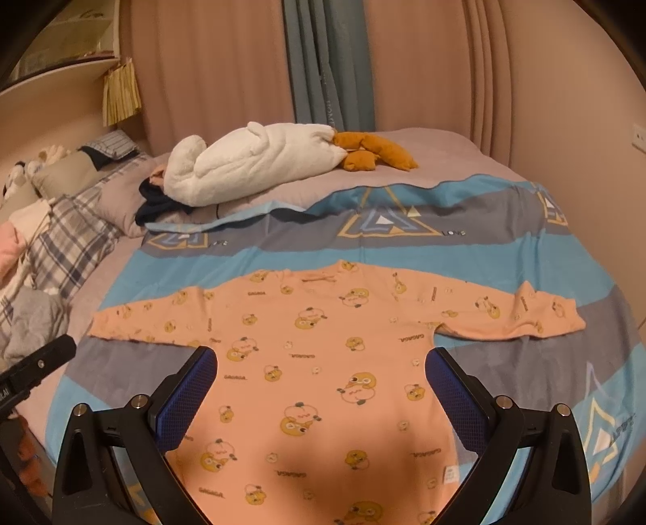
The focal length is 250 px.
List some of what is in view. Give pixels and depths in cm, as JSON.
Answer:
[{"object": "blue-grey quilt", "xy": [505, 210], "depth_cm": 50.4}]

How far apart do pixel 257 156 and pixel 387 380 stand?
59.0 centimetres

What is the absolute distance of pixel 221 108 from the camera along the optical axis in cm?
108.8

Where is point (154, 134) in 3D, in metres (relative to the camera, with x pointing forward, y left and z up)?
(1.145, 1.093, 0.926)

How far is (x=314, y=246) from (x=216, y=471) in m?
0.453

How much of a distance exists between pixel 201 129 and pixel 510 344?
5.430 feet

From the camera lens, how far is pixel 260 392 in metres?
0.290

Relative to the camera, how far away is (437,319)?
0.335m

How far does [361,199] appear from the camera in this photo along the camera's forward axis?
59.1cm

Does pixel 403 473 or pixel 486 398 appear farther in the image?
pixel 403 473

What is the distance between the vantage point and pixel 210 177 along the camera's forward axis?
0.573m

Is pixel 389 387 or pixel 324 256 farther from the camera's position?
pixel 324 256

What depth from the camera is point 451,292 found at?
37.9cm

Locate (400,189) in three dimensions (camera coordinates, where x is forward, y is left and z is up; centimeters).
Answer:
(55.9, -19.0, 21.4)

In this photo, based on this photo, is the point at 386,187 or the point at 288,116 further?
the point at 288,116

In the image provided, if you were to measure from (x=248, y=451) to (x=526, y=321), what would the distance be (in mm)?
426

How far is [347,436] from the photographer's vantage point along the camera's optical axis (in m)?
0.236

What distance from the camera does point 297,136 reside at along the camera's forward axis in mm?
634
